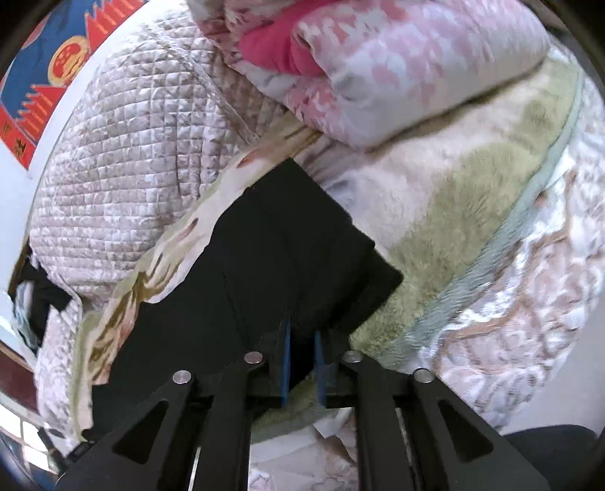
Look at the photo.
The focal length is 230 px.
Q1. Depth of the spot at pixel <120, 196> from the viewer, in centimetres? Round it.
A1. Roughly 45 centimetres

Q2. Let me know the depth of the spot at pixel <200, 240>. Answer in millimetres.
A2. Roughly 332 millimetres

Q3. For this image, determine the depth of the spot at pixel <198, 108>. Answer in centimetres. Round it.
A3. Roughly 41 centimetres

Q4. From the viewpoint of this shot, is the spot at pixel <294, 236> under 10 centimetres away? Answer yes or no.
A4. No

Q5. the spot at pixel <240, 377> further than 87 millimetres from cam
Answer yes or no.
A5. No

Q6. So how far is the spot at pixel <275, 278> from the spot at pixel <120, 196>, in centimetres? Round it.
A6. Roughly 56 centimetres

